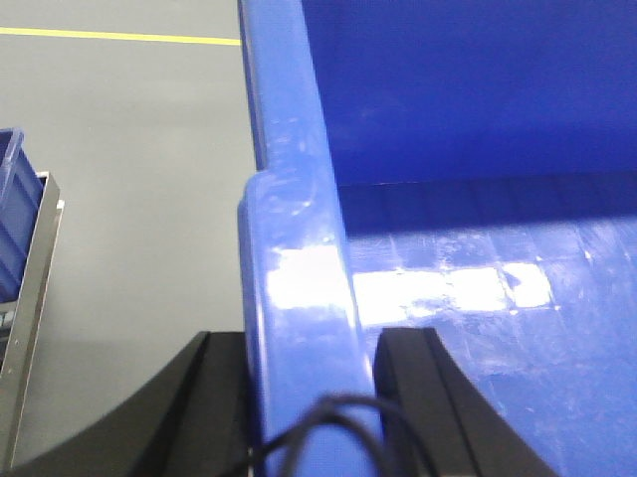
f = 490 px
Euclidean distance the blue bin at (498, 299) to pixel (382, 458): 9 in
Euclidean distance pixel (383, 422) to pixel (369, 252): 9 in
Euclidean distance pixel (311, 113) to pixel (404, 131): 7 in
the blue bin at (498, 299) depth (from camera): 11 in
measured depth of pixel (369, 252): 12 in
pixel (628, 260) camera range: 14 in
viewer distance to pixel (383, 422): 4 in
closer one (pixel (311, 113), pixel (404, 131)): pixel (311, 113)
